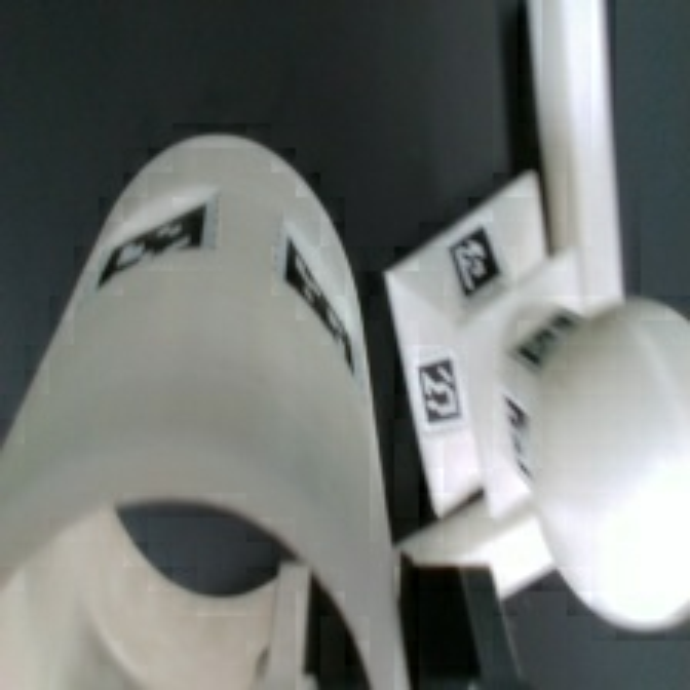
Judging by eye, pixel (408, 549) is 28.0 centimetres from the camera.
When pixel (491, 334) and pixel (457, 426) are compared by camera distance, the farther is pixel (457, 426).
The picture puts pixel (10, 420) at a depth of 24.7 centimetres.
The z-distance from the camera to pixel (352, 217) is 26.3 centimetres.
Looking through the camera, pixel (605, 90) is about 24.9 centimetres away.
